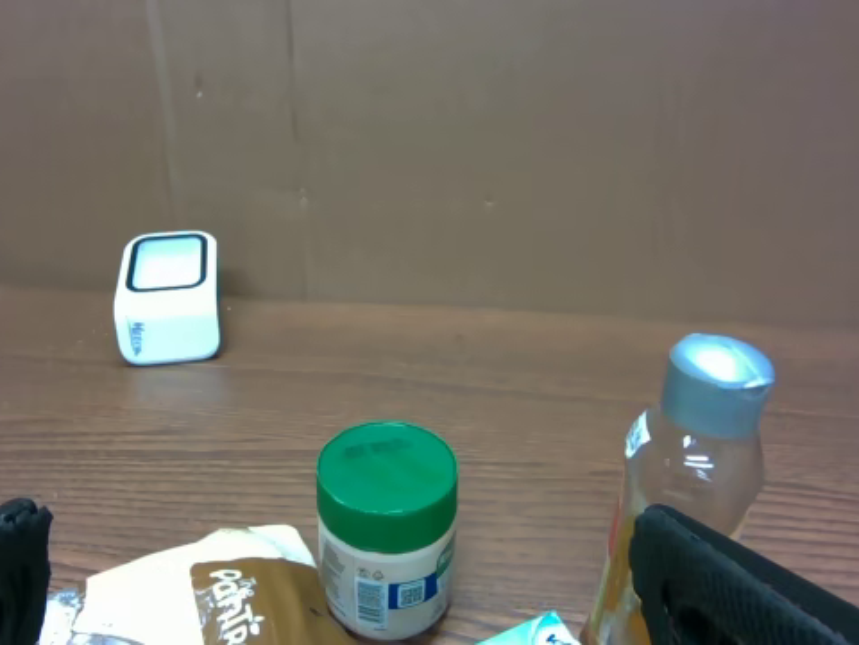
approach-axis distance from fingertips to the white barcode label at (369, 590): 4.3 in
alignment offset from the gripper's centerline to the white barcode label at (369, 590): right 0.2 in, down 5.5 in
